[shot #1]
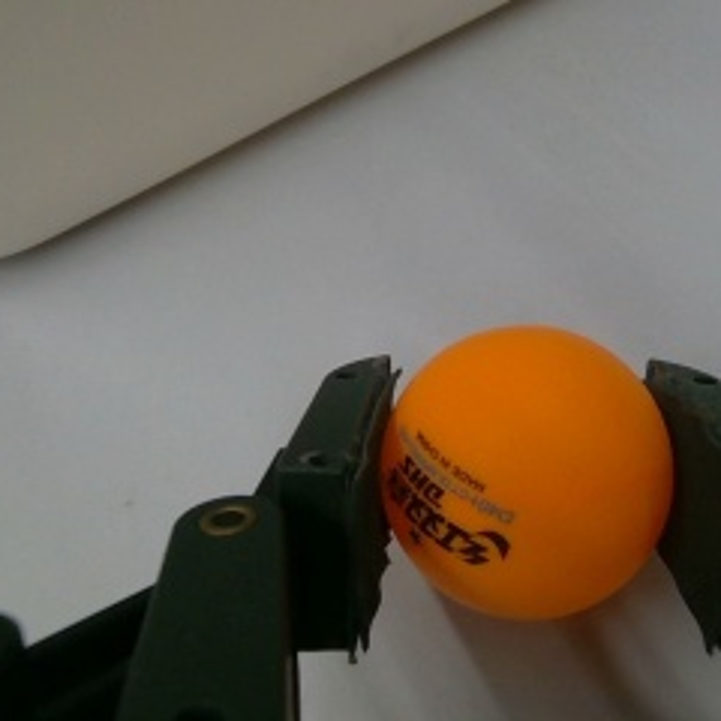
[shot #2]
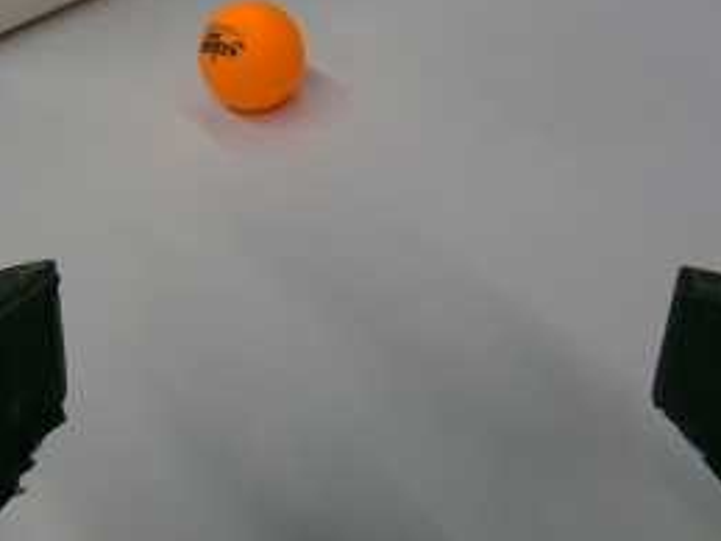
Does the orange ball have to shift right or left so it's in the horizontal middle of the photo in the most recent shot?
Right.
